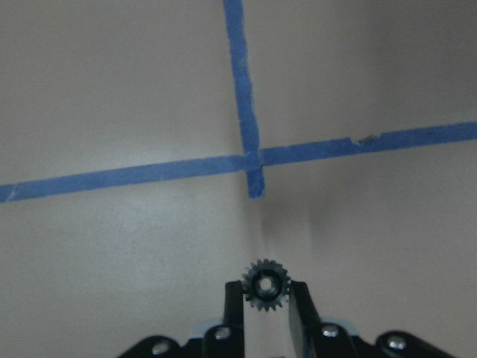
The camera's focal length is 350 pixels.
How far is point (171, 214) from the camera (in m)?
0.200
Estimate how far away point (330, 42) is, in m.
0.183
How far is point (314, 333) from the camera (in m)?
0.113
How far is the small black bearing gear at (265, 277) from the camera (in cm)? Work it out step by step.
True size: about 2.1 cm
Endpoints: (264, 308), (267, 259)
Size in the image = sqrt((267 - 264)^2 + (308 - 259)^2) = 49 px
Depth = focal length * true size / size in the image = 350 * 2.1 / 49 = 15.0 cm
